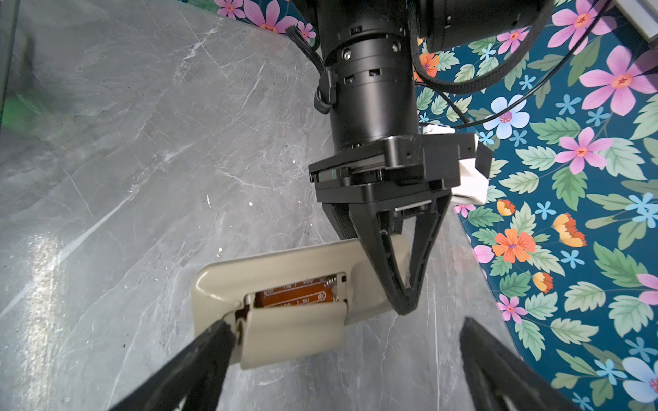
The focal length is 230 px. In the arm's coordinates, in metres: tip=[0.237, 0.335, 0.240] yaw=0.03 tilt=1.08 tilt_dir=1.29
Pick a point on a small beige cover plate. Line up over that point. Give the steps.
Small beige cover plate: at (295, 334)
Going straight down, the gripper lands at: (306, 332)
Gap right in the image: about -0.005 m
Gap up in the image: about -0.001 m
Image right, in the arm's axes = (cos(yaw), sin(yaw)) = (cos(0.03), sin(0.03)) = (1.000, 0.030)
Image up, in the arm's axes = (-sin(yaw), cos(yaw)) = (-0.030, 1.000)
Move = gap right * image right + gap up * image up = -0.005 * (1.000, 0.030) + (-0.001) * (-0.030, 1.000) = (-0.005, -0.001) m
New position = tip + move = (0.237, 0.335) + (-0.005, -0.001) = (0.232, 0.334) m
Length of the move = sqrt((-0.005)^2 + (-0.001)^2) = 0.005 m
Already lined up (within 0.02 m)? 0.005 < 0.02, so yes
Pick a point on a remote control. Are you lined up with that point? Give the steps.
Remote control: at (284, 264)
Going straight down, the gripper lands at: (306, 332)
Gap right in the image: about -0.018 m
Gap up in the image: about 0.030 m
Image right, in the arm's axes = (cos(yaw), sin(yaw)) = (cos(0.03), sin(0.03)) = (1.000, 0.030)
Image up, in the arm's axes = (-sin(yaw), cos(yaw)) = (-0.030, 1.000)
Move = gap right * image right + gap up * image up = -0.018 * (1.000, 0.030) + 0.030 * (-0.030, 1.000) = (-0.019, 0.029) m
New position = tip + move = (0.237, 0.335) + (-0.019, 0.029) = (0.218, 0.364) m
Length of the move = sqrt((-0.019)^2 + 0.029^2) = 0.035 m
Lined up (within 0.02 m)? 0.035 >= 0.02, so no
